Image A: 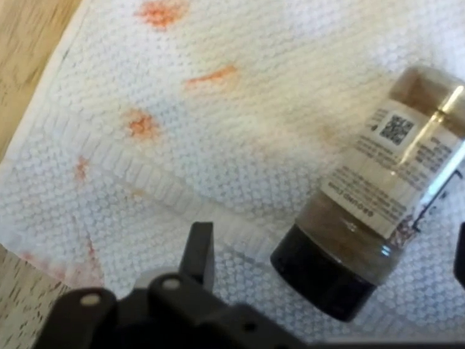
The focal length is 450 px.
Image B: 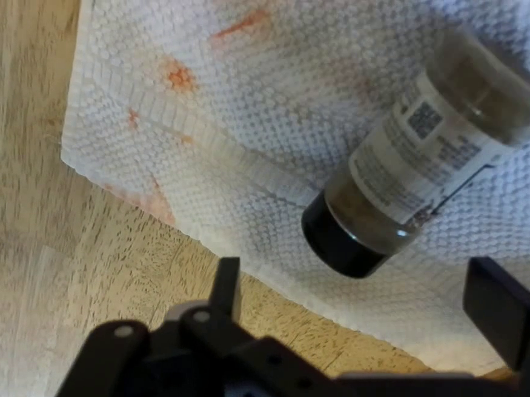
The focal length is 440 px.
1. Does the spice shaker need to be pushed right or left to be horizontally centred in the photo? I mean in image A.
Left
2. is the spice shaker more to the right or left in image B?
Right
